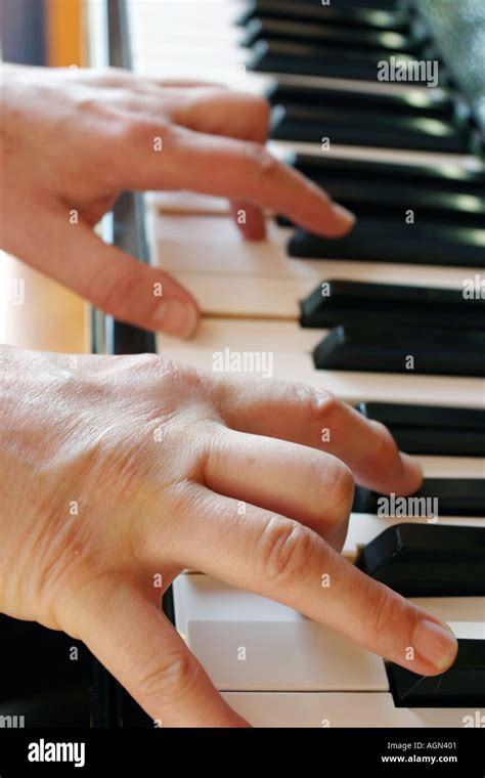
If I drew a straight line from the black piano key at x=371, y=130 to the white piano key at x=263, y=267, how long would it be? Report lengths in centimetres. Leave out the unit. Answer: 12
How far is the black piano key at x=371, y=130 from me, looking through this camera? Report lengths in centimetres. Leave out the unit. Answer: 67
Which one is closer up, the point at x=49, y=495 or the white piano key at x=263, y=267? Answer: point at x=49, y=495
What's the spatial distance between the point at x=458, y=375 and the point at x=93, y=99? Report lengths in centimetres. Leave out the unit. Answer: 19
